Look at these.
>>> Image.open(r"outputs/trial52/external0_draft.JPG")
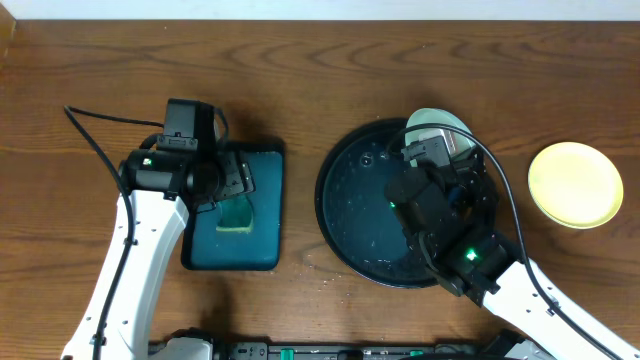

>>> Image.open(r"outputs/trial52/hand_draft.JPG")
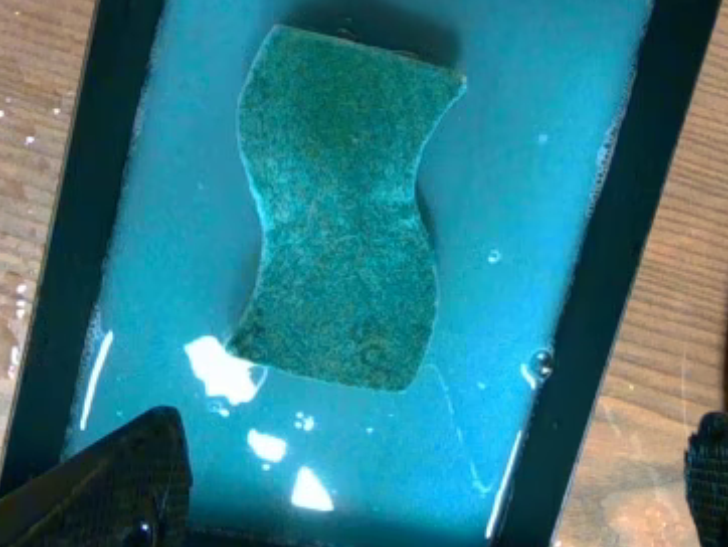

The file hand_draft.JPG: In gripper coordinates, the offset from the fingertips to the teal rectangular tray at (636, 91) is 76 millimetres right, 5 millimetres up and 173 millimetres forward.
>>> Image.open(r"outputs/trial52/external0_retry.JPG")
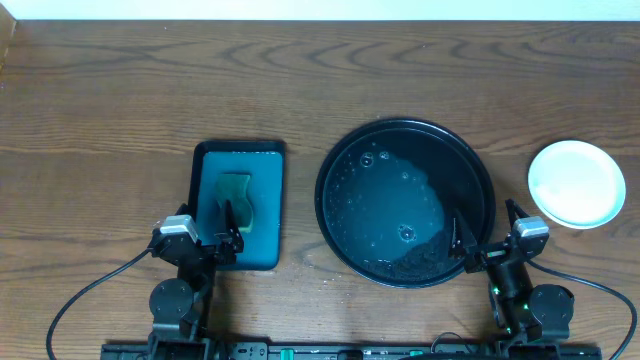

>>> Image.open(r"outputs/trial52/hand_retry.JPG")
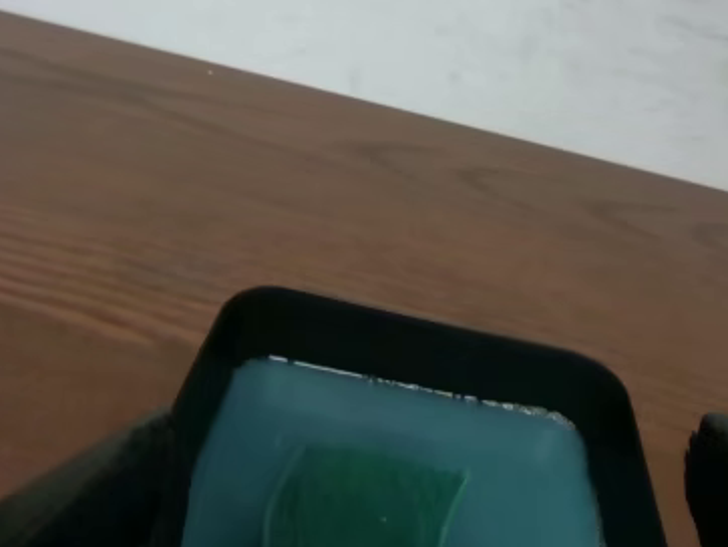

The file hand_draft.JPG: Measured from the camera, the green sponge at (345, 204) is 220 millimetres away.
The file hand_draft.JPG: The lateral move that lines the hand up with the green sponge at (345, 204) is 31 millimetres left.
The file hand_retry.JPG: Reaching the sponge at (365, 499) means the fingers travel 28 millimetres left, 143 millimetres down and 112 millimetres forward.
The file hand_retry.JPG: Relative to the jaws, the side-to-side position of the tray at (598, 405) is 76 millimetres right.
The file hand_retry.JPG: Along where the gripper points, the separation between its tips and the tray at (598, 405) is 166 millimetres.
